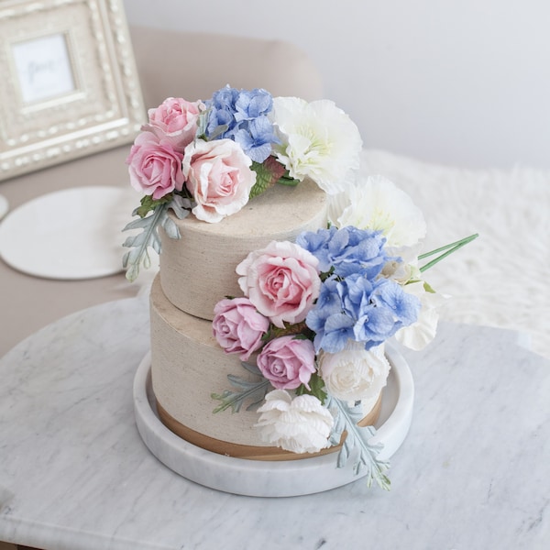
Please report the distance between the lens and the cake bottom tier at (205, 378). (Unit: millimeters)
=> about 1008 millimeters
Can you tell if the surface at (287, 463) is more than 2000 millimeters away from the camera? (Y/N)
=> N
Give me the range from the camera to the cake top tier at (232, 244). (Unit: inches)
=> about 38.5 inches
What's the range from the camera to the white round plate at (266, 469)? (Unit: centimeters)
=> about 100.9 centimeters
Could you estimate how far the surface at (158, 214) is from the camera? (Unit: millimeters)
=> about 1001 millimeters
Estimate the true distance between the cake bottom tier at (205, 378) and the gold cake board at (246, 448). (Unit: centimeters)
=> about 6.6 centimeters
